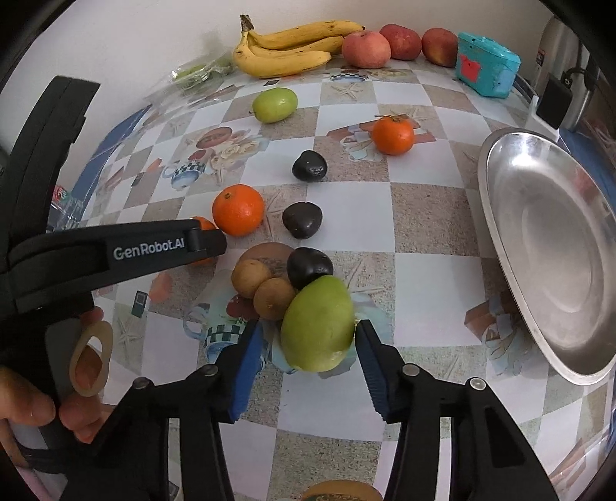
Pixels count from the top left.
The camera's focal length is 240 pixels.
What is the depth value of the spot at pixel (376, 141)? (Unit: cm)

17.2 centimetres.

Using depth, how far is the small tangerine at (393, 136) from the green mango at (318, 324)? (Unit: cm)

15.2 centimetres.

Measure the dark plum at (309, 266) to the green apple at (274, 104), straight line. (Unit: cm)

18.3 centimetres.

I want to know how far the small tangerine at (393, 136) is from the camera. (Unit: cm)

15.8 centimetres.

